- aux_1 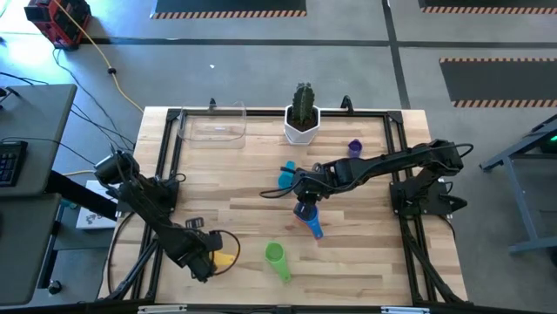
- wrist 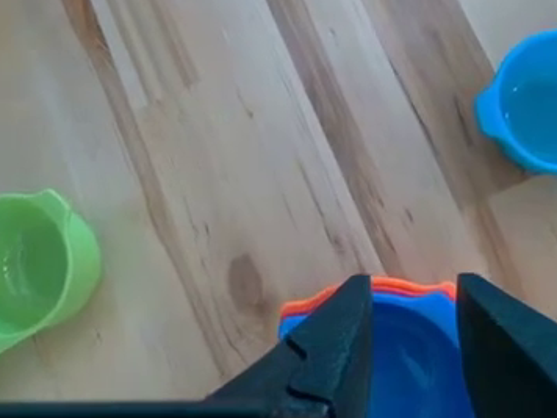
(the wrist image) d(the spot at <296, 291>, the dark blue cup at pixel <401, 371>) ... 7 cm.
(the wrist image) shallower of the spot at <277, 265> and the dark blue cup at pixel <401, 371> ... The dark blue cup at pixel <401, 371>.
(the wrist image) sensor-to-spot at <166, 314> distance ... 27 cm.
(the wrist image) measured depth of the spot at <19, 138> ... 30 cm.
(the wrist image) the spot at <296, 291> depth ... 25 cm.
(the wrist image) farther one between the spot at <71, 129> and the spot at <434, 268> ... The spot at <71, 129>.
